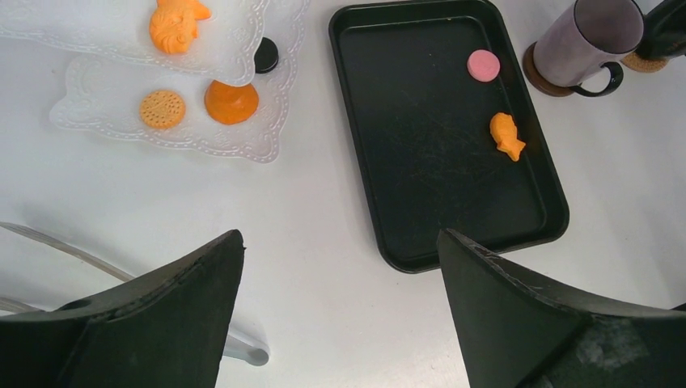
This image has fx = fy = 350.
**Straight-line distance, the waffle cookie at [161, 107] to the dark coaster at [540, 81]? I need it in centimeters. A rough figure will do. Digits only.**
49

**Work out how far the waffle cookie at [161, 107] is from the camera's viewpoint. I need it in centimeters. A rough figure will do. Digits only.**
39

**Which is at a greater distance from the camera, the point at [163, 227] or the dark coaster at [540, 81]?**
dark coaster at [540, 81]

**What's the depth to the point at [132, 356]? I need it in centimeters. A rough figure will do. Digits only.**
7

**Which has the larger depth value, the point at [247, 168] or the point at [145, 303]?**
point at [247, 168]

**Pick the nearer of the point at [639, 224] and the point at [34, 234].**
point at [34, 234]

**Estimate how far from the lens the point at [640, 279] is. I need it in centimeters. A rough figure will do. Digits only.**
43

